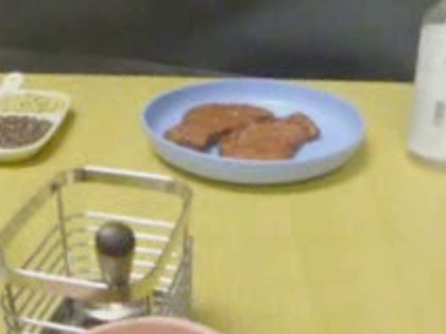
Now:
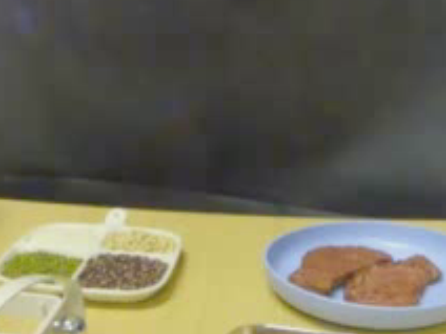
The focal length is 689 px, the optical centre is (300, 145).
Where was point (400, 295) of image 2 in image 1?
[273, 150]
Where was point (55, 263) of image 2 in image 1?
out of view
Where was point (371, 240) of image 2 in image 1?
[253, 98]
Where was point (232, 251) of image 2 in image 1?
[118, 109]
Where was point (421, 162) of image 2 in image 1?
[317, 29]
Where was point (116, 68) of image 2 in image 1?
out of view
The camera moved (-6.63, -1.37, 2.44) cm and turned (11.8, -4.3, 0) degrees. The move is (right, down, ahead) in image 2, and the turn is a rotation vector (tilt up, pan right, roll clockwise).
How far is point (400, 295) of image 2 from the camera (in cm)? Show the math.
Match in image 1: (273, 150)
Lens distortion: too large to triangulate
Depth by eye ≈ 57.4 cm
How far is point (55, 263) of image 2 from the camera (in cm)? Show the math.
Match in image 1: out of view, so can't triangulate
Depth by eye ≈ 60.1 cm
